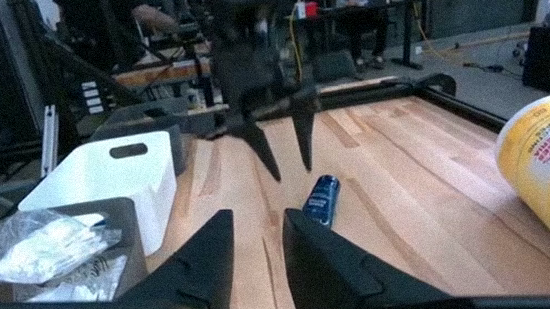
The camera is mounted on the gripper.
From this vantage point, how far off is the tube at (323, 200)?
I'd say 39.2 centimeters.
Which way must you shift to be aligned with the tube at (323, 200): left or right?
Looks like right.
